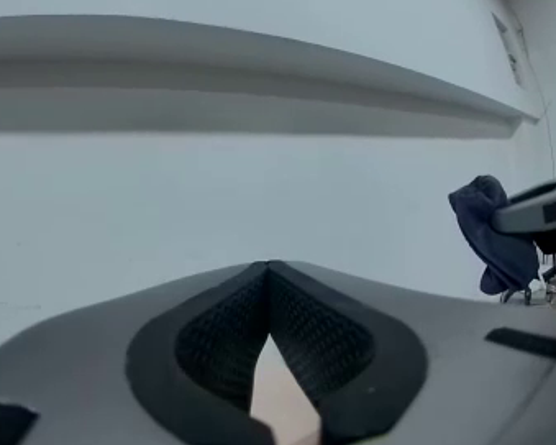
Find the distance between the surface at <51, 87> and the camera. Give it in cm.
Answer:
32.8 centimetres
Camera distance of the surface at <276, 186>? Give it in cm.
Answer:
56.9 centimetres
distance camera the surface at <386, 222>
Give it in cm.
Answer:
74.6 centimetres
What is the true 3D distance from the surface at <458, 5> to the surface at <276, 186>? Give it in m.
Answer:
1.270 metres
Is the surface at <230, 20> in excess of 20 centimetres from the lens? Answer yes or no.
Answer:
Yes
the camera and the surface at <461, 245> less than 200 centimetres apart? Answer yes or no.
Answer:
Yes
